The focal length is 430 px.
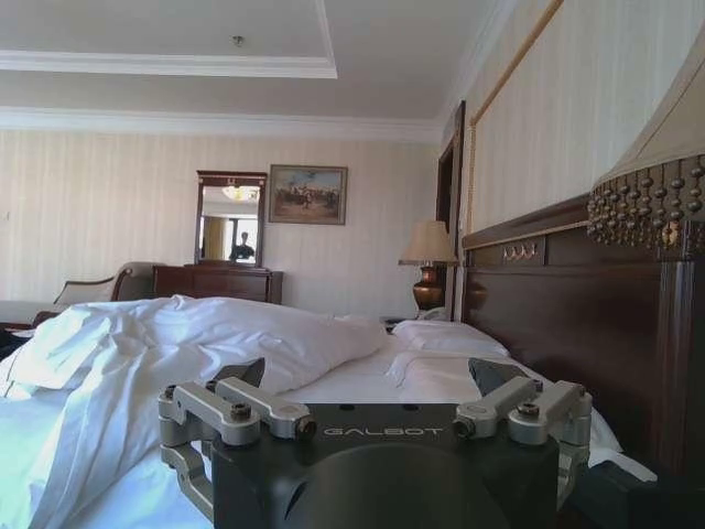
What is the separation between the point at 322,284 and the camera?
447.1 centimetres

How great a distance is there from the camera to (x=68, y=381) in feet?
3.045

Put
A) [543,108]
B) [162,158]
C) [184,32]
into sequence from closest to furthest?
[543,108] < [184,32] < [162,158]

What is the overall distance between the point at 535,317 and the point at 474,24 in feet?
6.658

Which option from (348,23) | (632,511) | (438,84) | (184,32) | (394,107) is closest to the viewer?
(632,511)

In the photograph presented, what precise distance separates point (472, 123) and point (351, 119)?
6.141ft

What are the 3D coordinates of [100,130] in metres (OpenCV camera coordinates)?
(-2.654, -1.471, 4.618)

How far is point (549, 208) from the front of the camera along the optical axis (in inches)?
56.06

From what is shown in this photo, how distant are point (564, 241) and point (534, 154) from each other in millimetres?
546

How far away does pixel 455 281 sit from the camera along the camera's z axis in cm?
320.4

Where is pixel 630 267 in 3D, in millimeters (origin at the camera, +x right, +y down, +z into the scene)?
(644, 1, 969)

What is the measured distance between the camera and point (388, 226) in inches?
174.49

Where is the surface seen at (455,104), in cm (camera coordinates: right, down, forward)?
(90.7, -135.8, 358.4)

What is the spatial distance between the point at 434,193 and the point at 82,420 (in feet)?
13.097

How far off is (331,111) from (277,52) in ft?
3.301

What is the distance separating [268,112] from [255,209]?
0.996m

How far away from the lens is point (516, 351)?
1701mm

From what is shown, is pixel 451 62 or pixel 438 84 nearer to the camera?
pixel 451 62

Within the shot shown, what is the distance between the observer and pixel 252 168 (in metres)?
4.520

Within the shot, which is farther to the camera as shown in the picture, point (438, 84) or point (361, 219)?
point (361, 219)

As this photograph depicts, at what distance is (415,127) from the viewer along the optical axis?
441.4cm

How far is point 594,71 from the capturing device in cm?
126.9

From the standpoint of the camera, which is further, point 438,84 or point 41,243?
point 41,243
